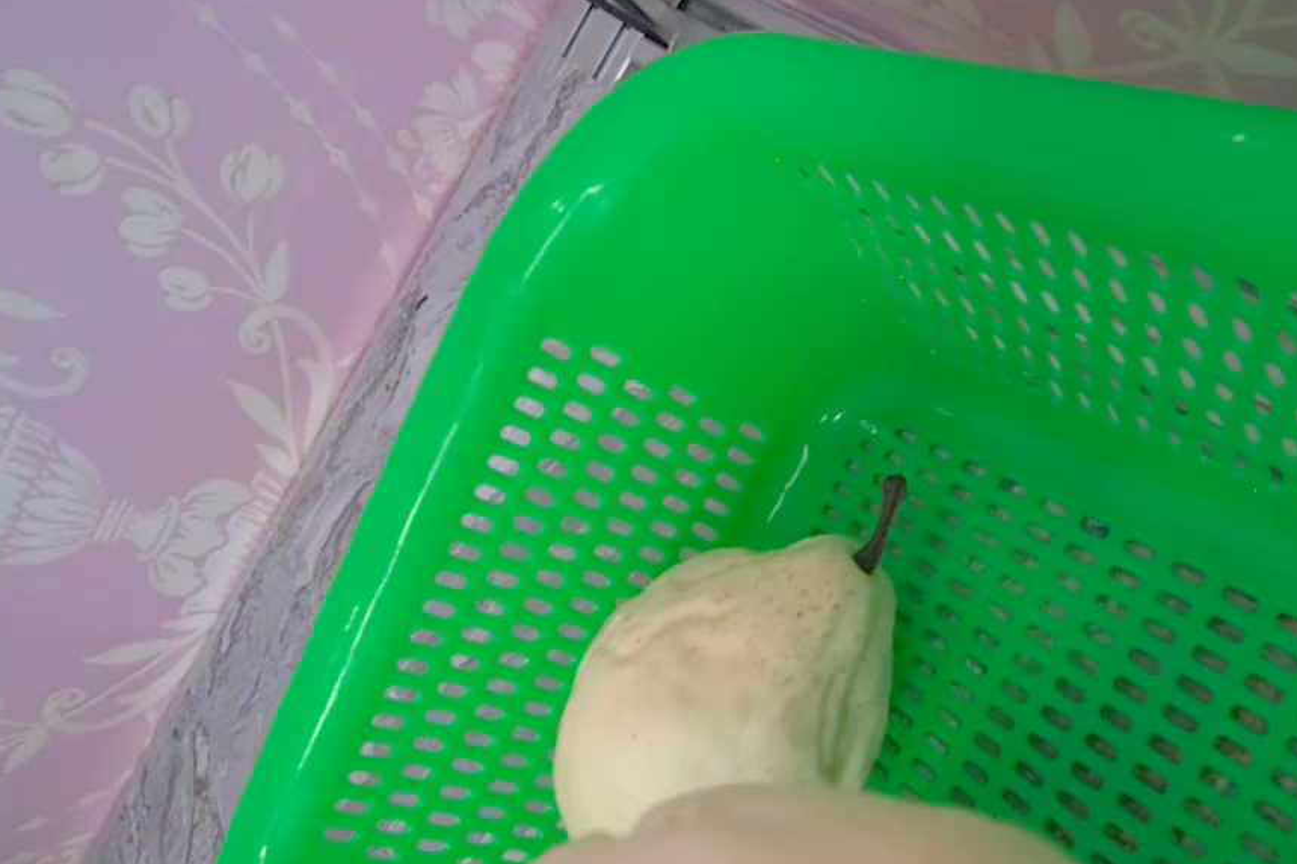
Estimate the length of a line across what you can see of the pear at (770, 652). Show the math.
True span ≈ 7.0 cm
Endpoints: (571, 691), (892, 629)
Span in pixels = sqrt((892 - 571)^2 + (691 - 629)^2) = 327 px
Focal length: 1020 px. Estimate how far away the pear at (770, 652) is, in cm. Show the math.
Distance from the camera = focal length * true span / span in pixels = 1020 * 7.0 / 327 = 21.8 cm
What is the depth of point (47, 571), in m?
0.456
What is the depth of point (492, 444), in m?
0.239
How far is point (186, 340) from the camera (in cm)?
44.3
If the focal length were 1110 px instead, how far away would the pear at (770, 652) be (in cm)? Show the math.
Distance from the camera = focal length * true span / span in pixels = 1110 * 7.0 / 327 = 23.8 cm
